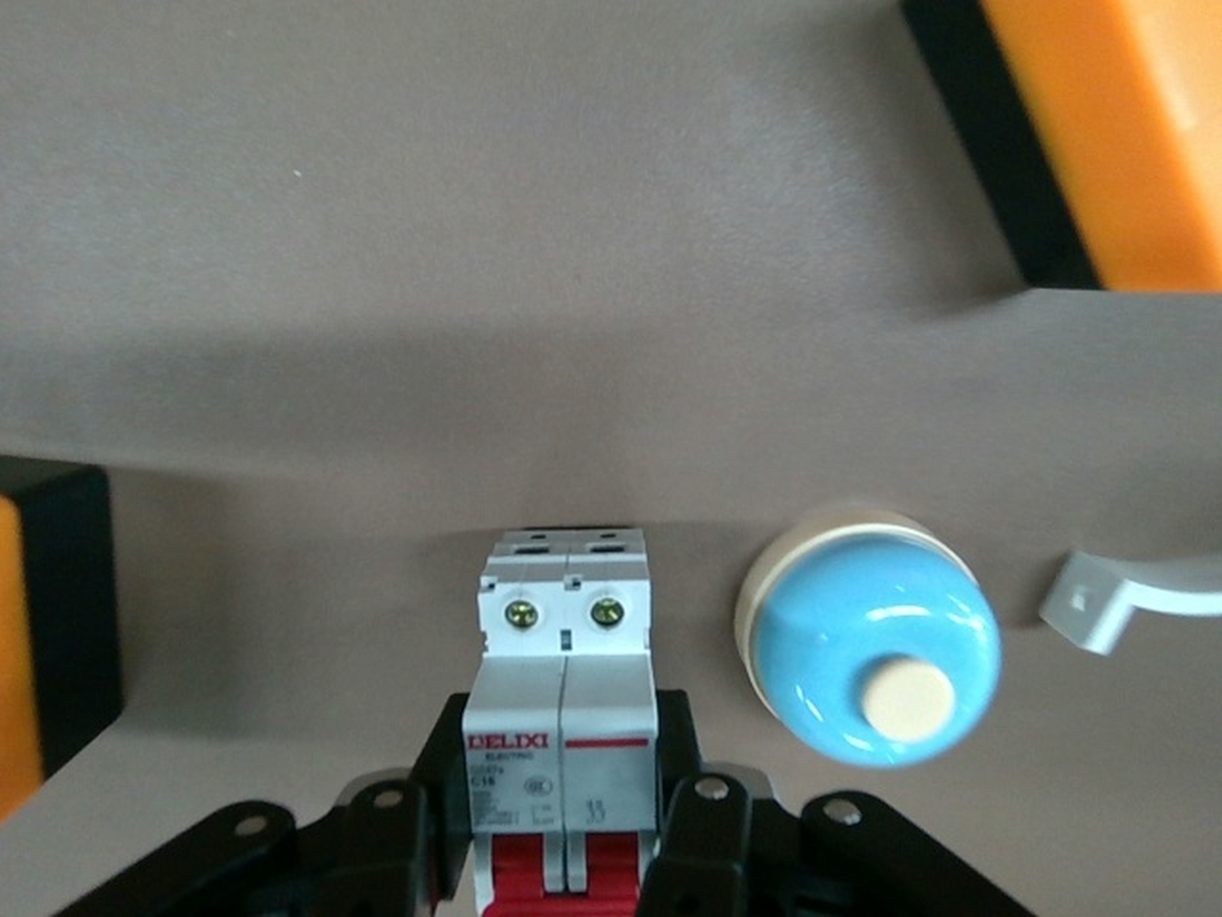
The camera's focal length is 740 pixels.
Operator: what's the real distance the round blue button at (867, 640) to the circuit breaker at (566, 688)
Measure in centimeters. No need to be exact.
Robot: 7
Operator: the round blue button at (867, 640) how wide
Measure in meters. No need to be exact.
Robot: 0.06
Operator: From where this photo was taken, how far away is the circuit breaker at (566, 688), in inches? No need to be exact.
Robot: 6
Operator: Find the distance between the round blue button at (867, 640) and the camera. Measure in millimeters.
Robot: 167
